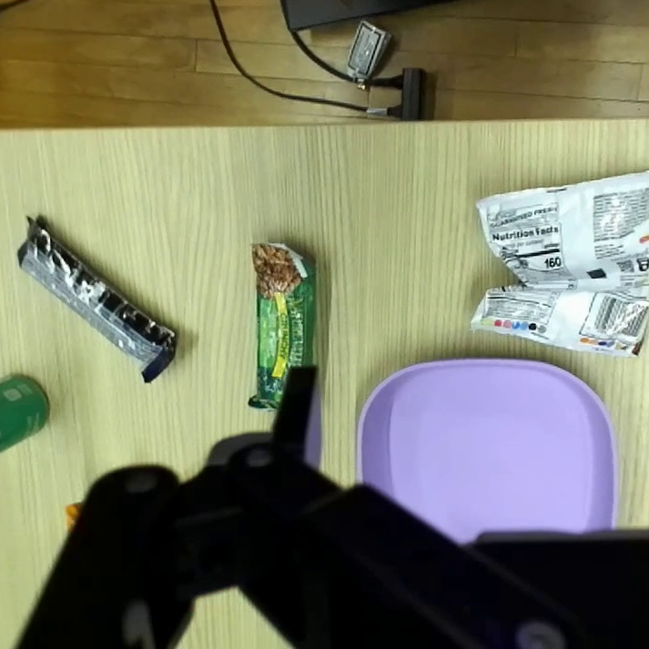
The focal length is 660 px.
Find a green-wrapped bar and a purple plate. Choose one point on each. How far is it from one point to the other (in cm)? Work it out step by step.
Green-wrapped bar: at (286, 325), depth ≈ 49.0 cm
Purple plate: at (488, 450), depth ≈ 50.3 cm
Difference in the image plane ≈ 17.8 cm
Depth difference = 50.3 - 49.0 = 1.3 cm
Total distance = √(difference in the image plane² + depth difference²) = √(17.8² + 1.3²) = 17.8 cm
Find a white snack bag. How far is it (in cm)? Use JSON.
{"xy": [577, 267], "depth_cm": 43.3}
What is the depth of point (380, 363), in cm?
50.7
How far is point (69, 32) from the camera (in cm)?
126.0
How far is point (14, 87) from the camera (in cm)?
130.9
